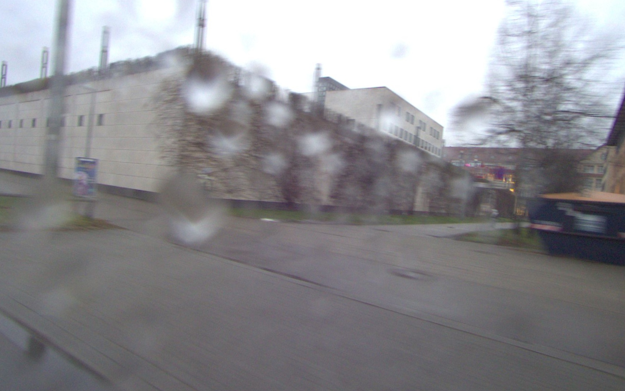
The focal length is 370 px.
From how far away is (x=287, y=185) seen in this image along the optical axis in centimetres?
2162

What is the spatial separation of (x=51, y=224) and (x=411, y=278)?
24.4 feet

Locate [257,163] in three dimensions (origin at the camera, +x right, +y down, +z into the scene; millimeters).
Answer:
(-2881, -1584, 19578)

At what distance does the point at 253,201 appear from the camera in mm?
19514

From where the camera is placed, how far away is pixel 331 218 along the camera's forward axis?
1874cm

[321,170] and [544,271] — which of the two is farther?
[321,170]

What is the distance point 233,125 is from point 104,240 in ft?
37.8

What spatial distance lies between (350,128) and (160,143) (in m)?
15.3

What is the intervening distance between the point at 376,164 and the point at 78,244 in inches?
1015

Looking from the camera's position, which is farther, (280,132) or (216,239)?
(280,132)

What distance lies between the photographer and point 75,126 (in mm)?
22311

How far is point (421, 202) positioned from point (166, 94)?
29954 millimetres

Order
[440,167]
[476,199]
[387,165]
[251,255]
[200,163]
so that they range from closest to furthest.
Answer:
[251,255], [200,163], [387,165], [440,167], [476,199]

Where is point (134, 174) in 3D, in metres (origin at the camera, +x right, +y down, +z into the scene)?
(-8.55, -0.99, 18.08)

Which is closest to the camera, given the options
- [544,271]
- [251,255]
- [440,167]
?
[251,255]

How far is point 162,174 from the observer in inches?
657

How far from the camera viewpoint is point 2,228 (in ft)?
24.2

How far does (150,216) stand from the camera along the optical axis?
1166 cm

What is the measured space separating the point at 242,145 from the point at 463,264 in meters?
13.3

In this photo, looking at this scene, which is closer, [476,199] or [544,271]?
[544,271]

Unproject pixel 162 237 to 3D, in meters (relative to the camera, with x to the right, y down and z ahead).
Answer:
(-3.21, 0.87, 7.99)

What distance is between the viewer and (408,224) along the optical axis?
75.9 feet

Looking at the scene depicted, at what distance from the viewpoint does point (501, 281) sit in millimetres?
6533
